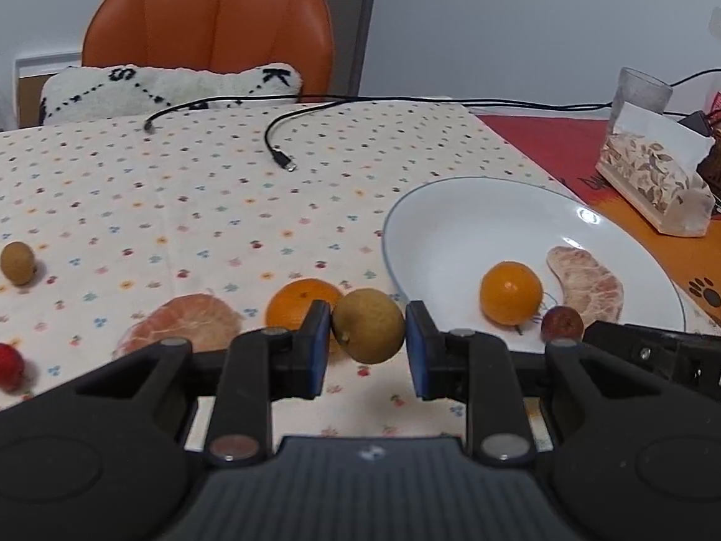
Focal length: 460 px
(1) If things can only be pushed rightward in the camera's view, which of the large orange at (x=508, y=290) or the round brown fruit at (x=367, y=320) should be pushed to widen the gap between them?
Solution: the large orange
(2) If this photo were mirrored horizontally, would the round brown fruit at (x=367, y=320) appear to the left or right of the large orange at (x=508, y=290)?
Solution: right
(3) Suppose the round brown fruit at (x=367, y=320) were placed in the large orange at (x=508, y=290)'s spot. Would it appear smaller in the camera image than it does now?
Solution: yes
